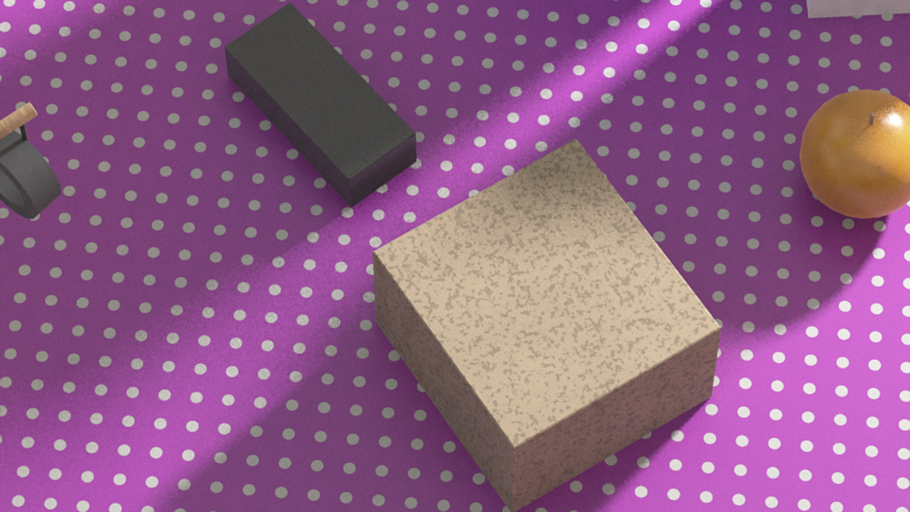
viewer distance to the block seen at <320, 104> ... 2.06 metres
Distance (the block seen at <320, 104>, the box seen at <544, 324>) ... 0.22 metres
depth reading for the box seen at <544, 324> ... 1.93 metres
point <618, 328> camera depth ... 1.93 metres
point <108, 33> distance to camera ... 2.12 metres
sensor-to-point <690, 17> distance ... 2.13 metres
depth to point <449, 317> ... 1.93 metres
